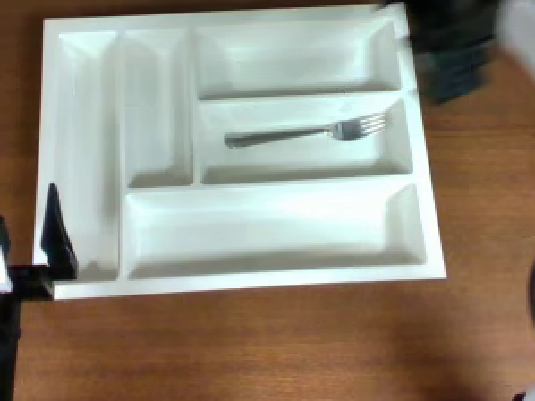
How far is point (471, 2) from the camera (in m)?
0.619
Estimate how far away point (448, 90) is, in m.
0.784
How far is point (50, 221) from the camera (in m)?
0.723
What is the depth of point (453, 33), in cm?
71.6
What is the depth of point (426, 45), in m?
0.761
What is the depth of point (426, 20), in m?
0.742
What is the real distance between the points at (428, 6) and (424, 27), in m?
0.020
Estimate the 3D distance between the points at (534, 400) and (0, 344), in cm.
44.2
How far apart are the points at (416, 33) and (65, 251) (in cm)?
37.5
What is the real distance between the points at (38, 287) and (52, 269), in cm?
2.7
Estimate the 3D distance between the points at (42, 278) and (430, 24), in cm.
40.9
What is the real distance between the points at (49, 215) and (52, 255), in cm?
3.5
